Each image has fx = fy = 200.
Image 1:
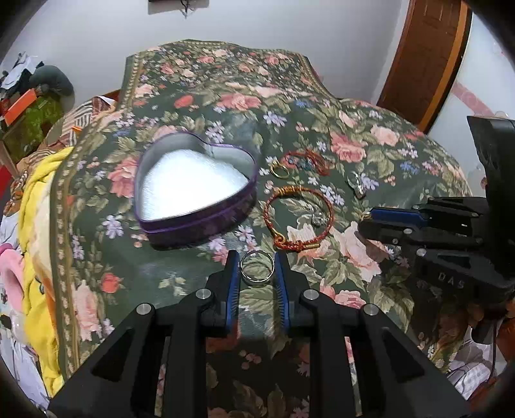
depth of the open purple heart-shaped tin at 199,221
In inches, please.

5.1

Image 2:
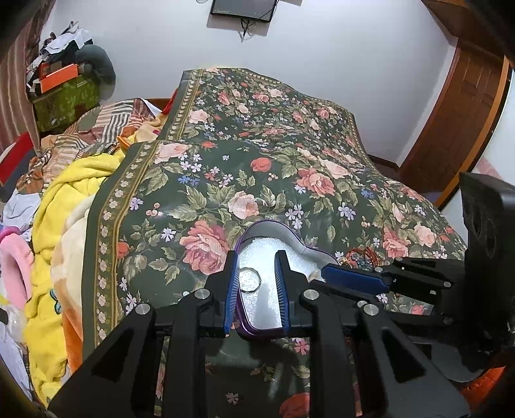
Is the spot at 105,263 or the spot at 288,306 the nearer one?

spot at 288,306

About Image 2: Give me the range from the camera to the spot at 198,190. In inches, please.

8.9

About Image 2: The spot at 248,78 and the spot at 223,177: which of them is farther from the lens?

spot at 248,78

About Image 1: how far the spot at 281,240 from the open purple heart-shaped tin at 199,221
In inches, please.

2.5

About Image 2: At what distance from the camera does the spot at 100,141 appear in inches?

22.5

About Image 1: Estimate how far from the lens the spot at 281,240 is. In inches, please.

5.9

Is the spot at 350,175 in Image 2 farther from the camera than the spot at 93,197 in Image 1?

Yes

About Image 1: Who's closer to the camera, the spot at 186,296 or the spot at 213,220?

spot at 186,296

